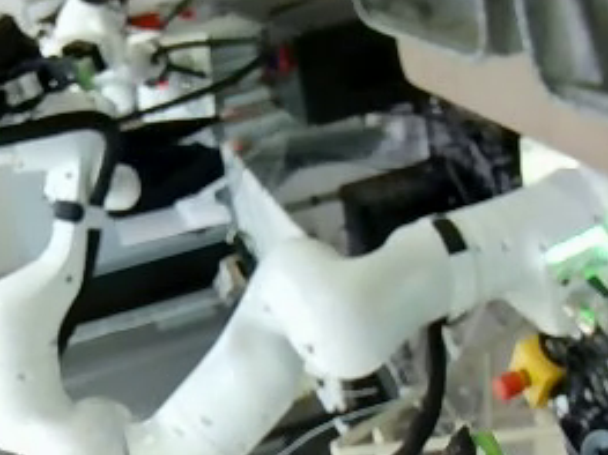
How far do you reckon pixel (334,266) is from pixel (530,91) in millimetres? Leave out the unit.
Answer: 277
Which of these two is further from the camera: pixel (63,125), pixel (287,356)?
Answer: pixel (287,356)
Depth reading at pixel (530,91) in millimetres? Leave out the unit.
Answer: 776
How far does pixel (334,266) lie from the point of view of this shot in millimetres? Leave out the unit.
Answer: 896
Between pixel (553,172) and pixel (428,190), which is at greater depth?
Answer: pixel (428,190)
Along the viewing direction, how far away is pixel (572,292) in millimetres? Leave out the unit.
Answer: 964
